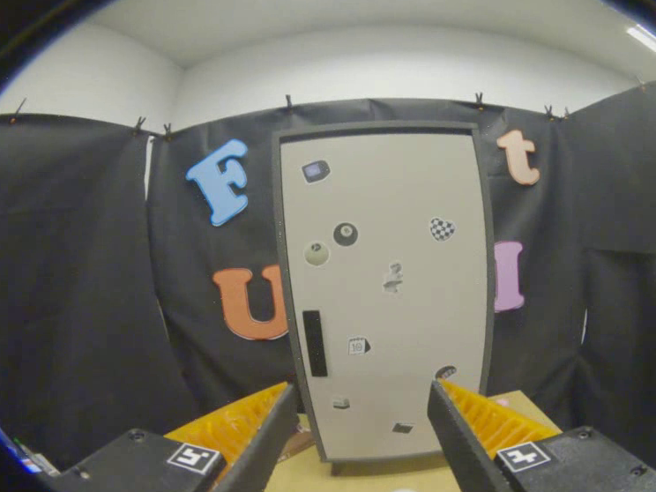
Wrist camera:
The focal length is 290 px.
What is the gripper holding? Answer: Nothing, it's empty
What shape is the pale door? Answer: A tall rectangle
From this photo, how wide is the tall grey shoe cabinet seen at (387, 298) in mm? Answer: 385
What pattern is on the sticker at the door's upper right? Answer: It has a dark and white checkered pattern.
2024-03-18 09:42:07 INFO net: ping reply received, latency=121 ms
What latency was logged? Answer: The logged latency was 121 ms.
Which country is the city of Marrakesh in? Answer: Marrakesh is in Morocco.
